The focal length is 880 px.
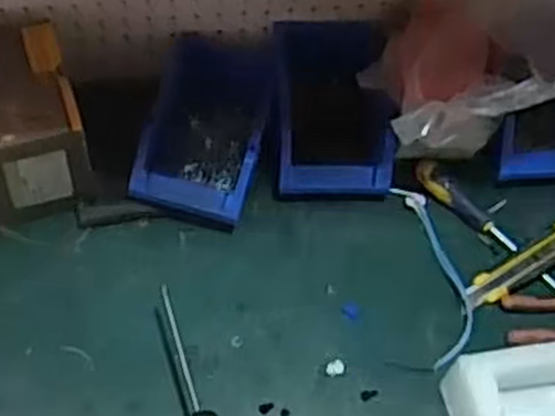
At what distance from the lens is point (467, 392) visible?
773mm

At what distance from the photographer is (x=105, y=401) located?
0.805m

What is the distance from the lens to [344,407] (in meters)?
0.815

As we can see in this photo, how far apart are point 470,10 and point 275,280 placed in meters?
0.319

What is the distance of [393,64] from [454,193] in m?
0.169

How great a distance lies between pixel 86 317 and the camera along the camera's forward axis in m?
0.848

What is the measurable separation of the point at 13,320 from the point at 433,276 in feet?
1.369

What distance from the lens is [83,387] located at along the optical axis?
81.1 centimetres

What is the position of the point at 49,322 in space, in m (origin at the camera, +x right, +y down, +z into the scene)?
(-0.225, 0.113, 0.843)

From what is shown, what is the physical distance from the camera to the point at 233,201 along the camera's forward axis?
0.867 meters

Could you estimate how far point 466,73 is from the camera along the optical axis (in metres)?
0.862

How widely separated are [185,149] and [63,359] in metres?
0.263

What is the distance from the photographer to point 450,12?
2.810ft

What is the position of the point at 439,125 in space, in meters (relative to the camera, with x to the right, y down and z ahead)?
(0.147, -0.076, 0.832)

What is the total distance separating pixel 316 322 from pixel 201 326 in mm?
111

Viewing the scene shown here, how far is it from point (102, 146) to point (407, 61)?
0.371 meters

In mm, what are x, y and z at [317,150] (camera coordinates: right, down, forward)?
(43, -65, 1012)

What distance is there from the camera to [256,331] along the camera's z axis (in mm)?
849
